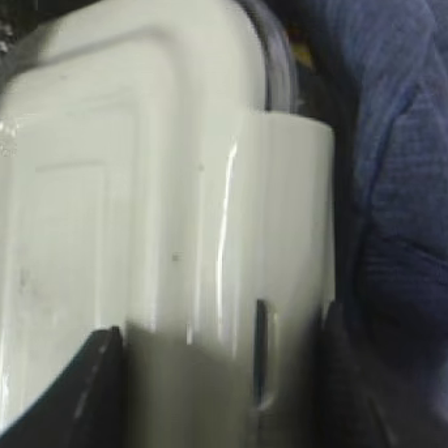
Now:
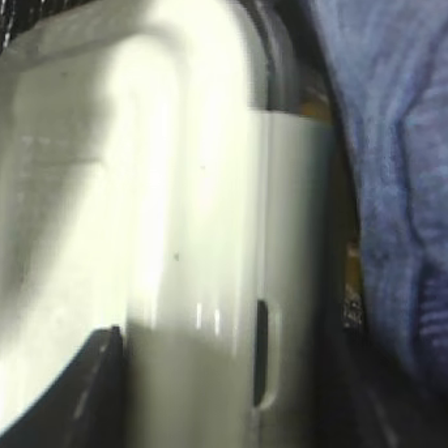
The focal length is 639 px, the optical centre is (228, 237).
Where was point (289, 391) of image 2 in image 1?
moved
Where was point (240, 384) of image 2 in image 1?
moved
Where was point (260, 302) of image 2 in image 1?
moved
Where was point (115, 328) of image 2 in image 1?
moved
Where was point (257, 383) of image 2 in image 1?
moved
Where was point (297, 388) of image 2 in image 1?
moved
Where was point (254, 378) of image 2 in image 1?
moved
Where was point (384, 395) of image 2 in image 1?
on the gripper
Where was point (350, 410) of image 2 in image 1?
on the gripper
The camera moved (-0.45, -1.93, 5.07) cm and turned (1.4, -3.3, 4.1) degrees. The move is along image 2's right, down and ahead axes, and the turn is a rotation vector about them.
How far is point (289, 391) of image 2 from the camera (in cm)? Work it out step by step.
In image 1: it moved, so can't triangulate
Depth ≈ 9.9 cm
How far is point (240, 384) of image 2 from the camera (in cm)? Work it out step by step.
In image 1: it moved, so can't triangulate
Depth ≈ 9.6 cm
